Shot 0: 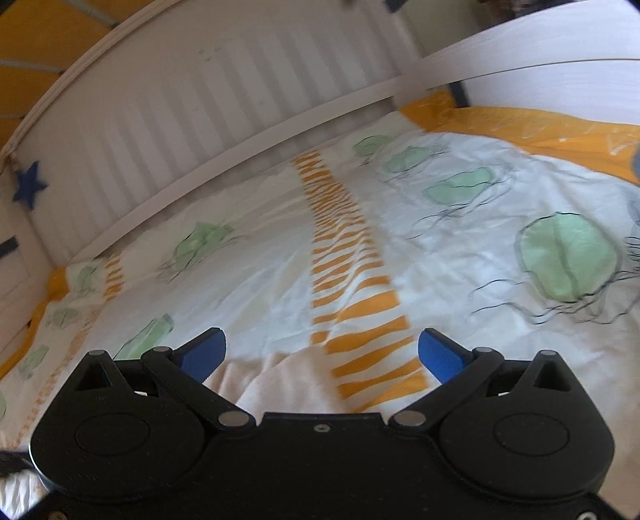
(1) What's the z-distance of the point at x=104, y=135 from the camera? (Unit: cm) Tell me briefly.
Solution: It's roughly 92.6 centimeters from the lens.
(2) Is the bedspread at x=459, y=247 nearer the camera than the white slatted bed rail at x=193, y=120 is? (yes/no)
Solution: yes
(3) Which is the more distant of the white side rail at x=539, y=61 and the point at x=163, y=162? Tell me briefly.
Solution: Looks like the point at x=163, y=162.
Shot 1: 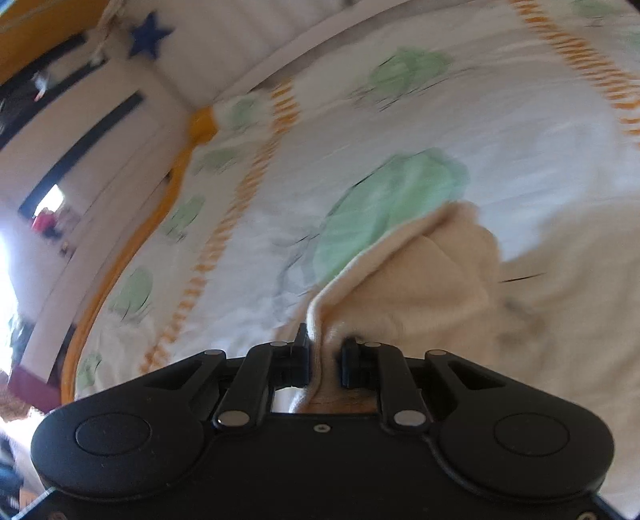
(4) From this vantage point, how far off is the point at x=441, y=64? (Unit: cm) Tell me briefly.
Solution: About 56.4 centimeters.
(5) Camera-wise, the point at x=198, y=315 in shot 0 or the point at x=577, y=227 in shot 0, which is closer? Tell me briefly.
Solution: The point at x=577, y=227 in shot 0, by the look of it.
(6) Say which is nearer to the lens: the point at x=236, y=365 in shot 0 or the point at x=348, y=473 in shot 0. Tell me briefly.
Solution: The point at x=348, y=473 in shot 0 is closer to the camera.
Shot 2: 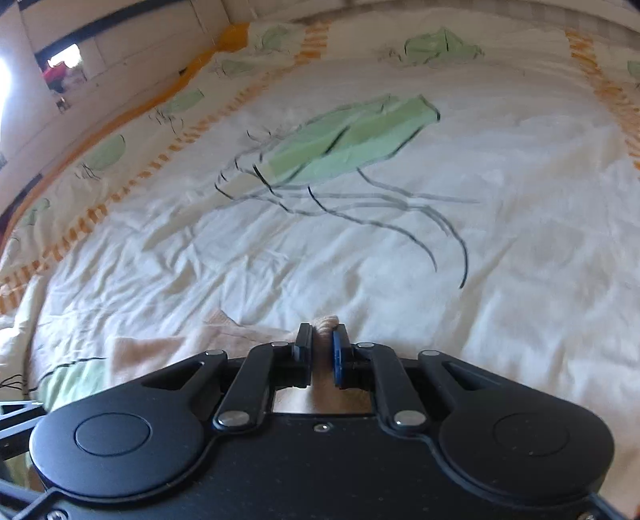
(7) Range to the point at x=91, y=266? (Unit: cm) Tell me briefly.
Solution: I'd say 34.2 centimeters.
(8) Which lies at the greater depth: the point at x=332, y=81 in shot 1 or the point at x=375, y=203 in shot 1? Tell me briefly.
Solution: The point at x=332, y=81 in shot 1 is farther.
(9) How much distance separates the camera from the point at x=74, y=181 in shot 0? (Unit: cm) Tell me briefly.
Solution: I'd say 96.1 centimeters.
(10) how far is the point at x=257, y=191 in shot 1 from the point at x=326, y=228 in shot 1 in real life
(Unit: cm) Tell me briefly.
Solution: Roughly 31.0 centimeters in a straight line.
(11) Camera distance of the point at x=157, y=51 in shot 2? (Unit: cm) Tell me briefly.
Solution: It's about 80.6 centimeters away.
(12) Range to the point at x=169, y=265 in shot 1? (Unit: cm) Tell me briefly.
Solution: It's 68.2 centimeters away.
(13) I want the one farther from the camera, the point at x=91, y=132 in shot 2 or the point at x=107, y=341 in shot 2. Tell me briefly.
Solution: That's the point at x=91, y=132 in shot 2.
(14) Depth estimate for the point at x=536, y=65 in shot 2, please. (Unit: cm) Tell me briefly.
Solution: 42.7 centimeters.
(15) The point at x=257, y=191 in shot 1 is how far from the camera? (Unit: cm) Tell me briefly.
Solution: Maybe 68.9 centimeters.
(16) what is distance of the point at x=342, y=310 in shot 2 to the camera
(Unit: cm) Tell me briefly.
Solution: It's roughly 18.4 centimeters from the lens.
